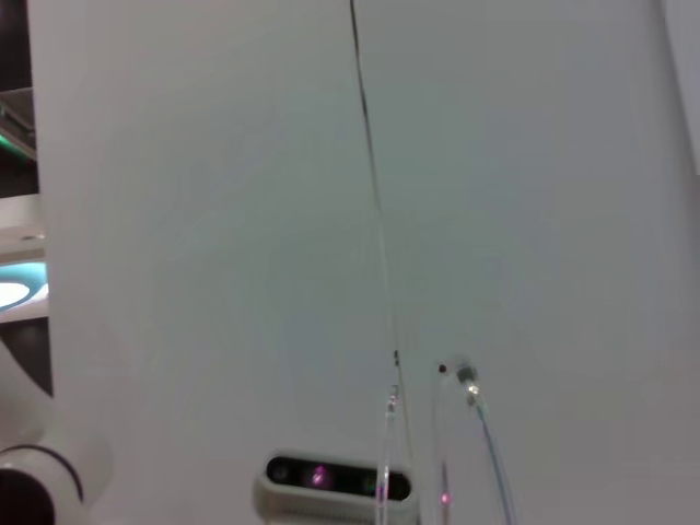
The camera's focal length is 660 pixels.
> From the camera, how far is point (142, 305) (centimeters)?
I'd say 78.3cm.
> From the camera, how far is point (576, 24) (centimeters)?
I'd say 75.7cm.
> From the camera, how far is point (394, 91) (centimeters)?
I'd say 77.0cm.
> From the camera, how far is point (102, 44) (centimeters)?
I'd say 80.0cm.
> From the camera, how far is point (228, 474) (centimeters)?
I'd say 75.6cm.
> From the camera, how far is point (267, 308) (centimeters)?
I'd say 77.4cm.
